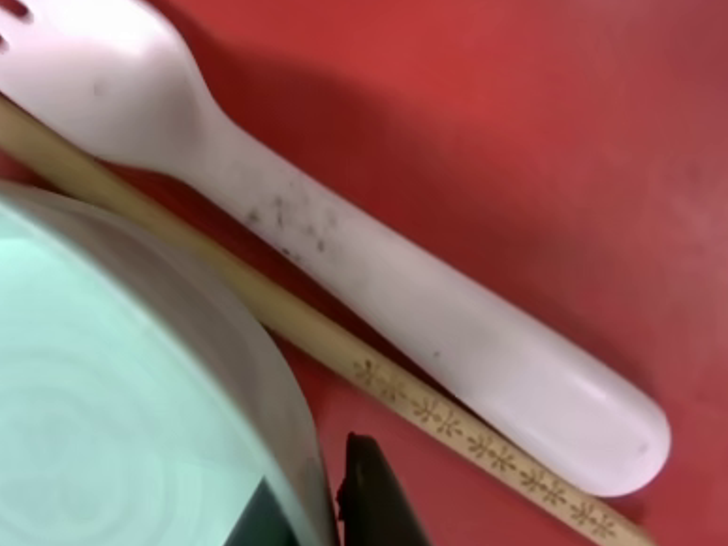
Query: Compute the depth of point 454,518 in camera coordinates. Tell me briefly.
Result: About 12.3 cm from the camera.
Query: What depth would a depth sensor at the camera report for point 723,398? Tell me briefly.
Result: Roughly 12.4 cm from the viewpoint.
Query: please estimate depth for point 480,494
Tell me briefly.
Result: That's 12.2 cm.
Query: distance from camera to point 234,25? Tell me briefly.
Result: Around 9.9 cm.
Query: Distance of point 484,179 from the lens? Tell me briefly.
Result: It's 10.9 cm away.
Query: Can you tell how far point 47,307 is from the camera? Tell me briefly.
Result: 10.0 cm.
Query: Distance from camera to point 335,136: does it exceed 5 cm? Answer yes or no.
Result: Yes
